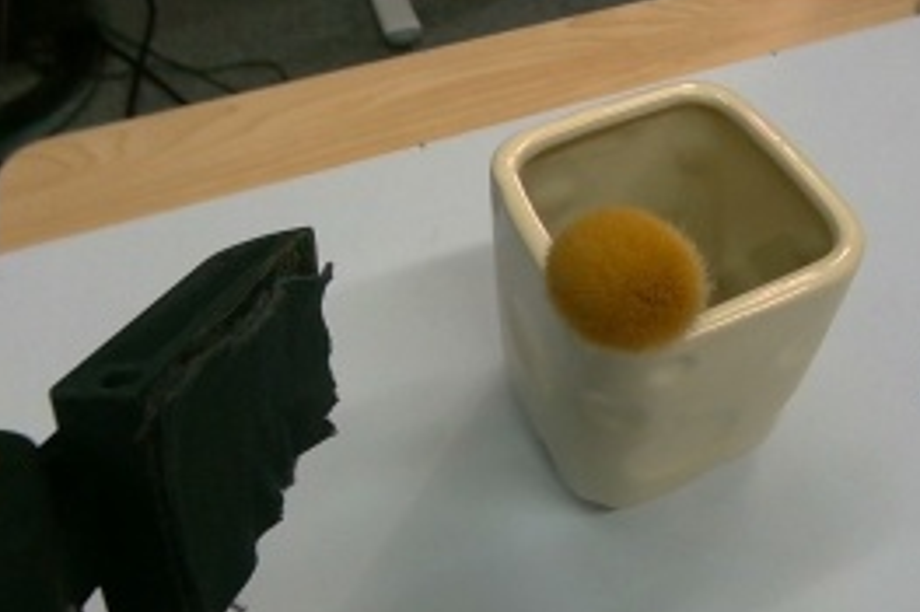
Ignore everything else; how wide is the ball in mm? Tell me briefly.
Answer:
The ball: about 28 mm.
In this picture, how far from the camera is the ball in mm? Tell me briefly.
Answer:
Maybe 131 mm.
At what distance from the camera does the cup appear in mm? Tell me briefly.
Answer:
Approximately 188 mm.
